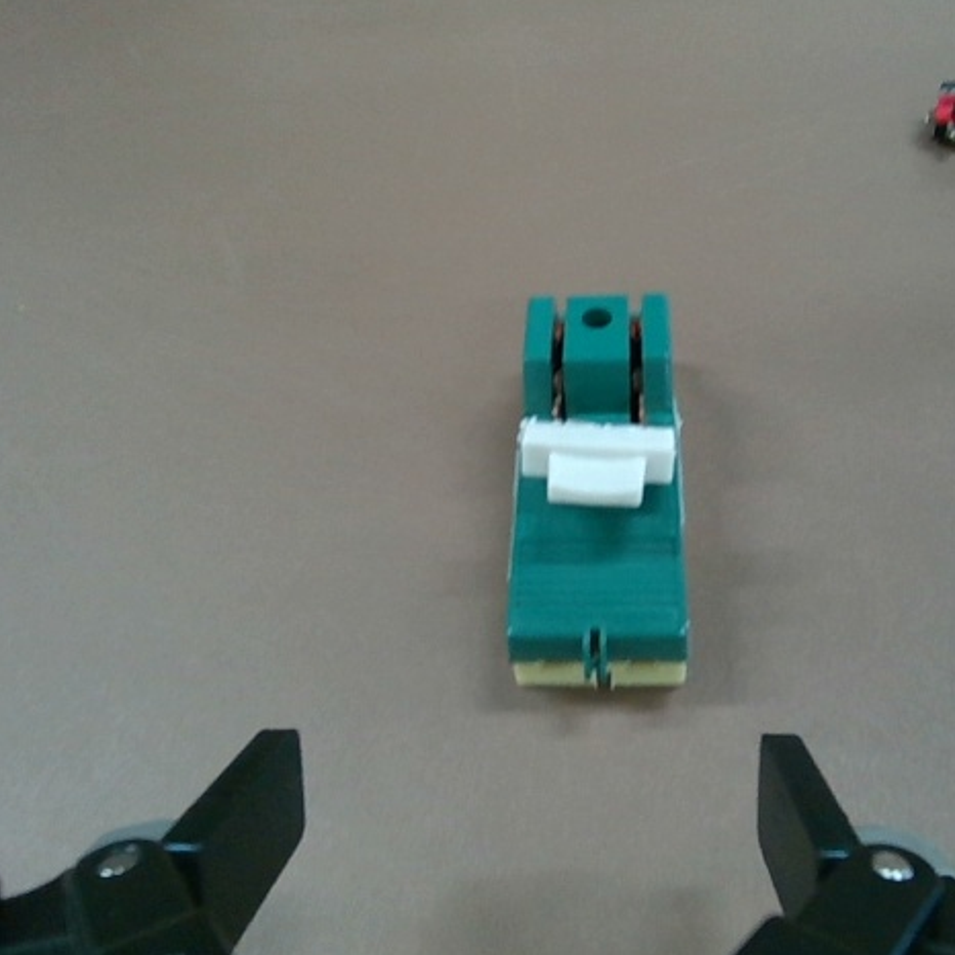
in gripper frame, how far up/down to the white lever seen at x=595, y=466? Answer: 63mm up.
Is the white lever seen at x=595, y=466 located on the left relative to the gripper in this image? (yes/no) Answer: No.
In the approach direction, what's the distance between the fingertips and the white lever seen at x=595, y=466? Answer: 31mm.
